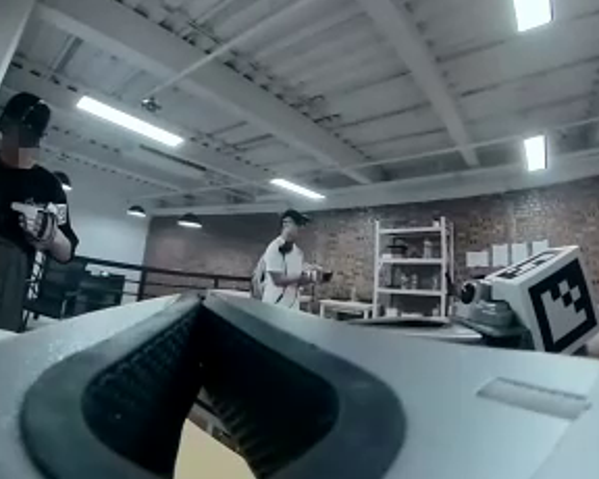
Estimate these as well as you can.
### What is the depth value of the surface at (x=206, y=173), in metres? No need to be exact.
It's 4.74 m away.

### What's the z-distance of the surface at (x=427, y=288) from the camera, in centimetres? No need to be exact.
482 cm, roughly.

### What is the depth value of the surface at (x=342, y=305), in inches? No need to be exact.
Around 208 in.

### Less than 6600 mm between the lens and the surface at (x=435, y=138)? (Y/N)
Y

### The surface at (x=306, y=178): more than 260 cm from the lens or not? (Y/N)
Y

